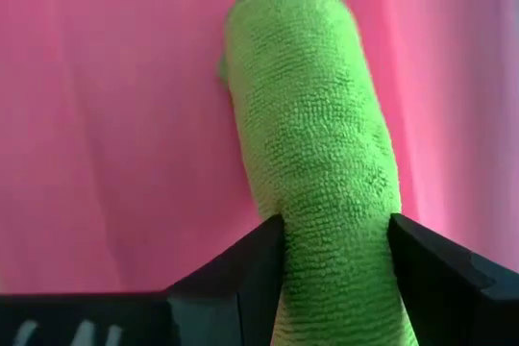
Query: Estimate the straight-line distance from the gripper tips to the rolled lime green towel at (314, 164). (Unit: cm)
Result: 2.5 centimeters
